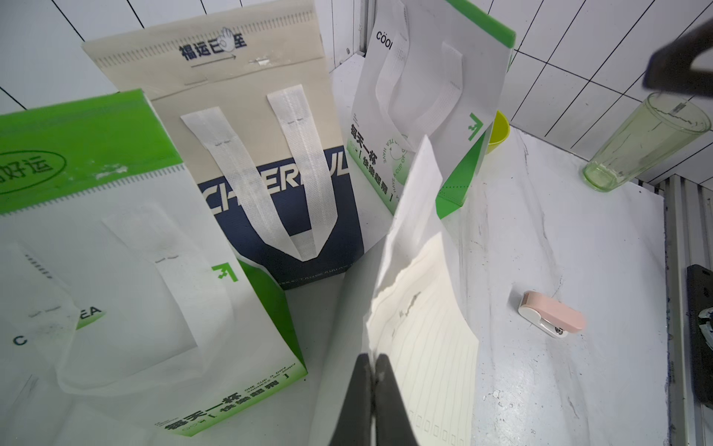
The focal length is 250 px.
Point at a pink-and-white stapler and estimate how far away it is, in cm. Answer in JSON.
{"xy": [548, 313], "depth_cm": 31.1}
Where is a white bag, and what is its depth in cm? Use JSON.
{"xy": [434, 70], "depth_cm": 25.6}
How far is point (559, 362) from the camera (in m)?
0.314
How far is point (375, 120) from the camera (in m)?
0.346
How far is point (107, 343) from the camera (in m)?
0.144
